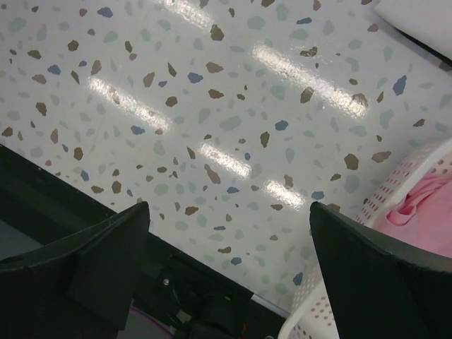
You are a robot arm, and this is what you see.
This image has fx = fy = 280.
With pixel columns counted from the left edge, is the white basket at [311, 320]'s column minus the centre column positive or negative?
positive
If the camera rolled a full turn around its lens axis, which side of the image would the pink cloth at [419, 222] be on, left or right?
right
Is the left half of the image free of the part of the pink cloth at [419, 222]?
yes
